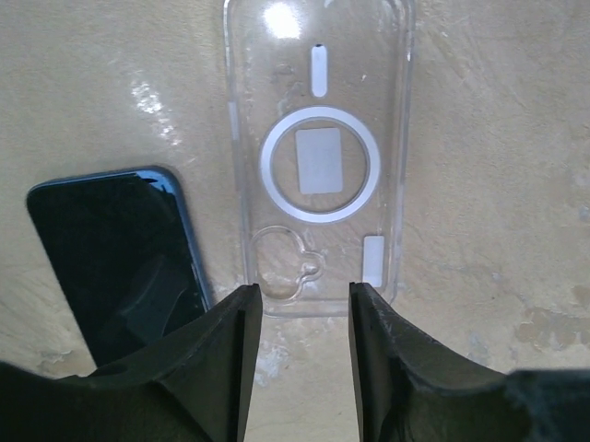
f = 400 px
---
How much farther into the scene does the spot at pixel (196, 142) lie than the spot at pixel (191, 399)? roughly 11.1 centimeters
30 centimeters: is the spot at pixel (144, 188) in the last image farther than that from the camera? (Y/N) N
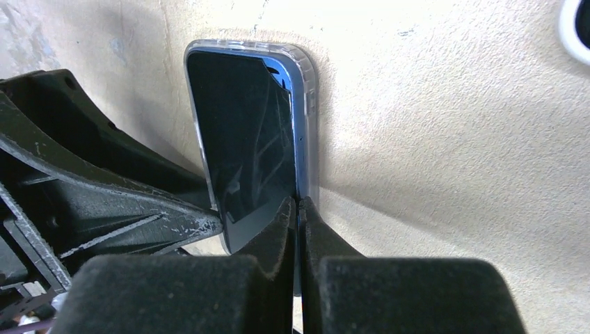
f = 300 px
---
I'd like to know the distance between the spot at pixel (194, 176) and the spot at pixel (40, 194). roughly 8.1 centimeters
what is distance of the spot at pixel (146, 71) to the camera roughly 19.4 centimeters
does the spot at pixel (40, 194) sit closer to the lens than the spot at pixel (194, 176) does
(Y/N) Y
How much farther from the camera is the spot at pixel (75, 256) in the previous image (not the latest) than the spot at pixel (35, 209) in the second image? 6.4 centimeters
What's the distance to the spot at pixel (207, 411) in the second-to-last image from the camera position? roughly 8.2 centimeters
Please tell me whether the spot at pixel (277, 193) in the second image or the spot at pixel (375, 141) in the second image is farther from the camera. the spot at pixel (277, 193) in the second image
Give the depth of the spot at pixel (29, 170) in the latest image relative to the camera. roughly 13.4 centimeters
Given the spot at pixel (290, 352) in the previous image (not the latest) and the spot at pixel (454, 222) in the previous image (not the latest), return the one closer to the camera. the spot at pixel (454, 222) in the previous image (not the latest)
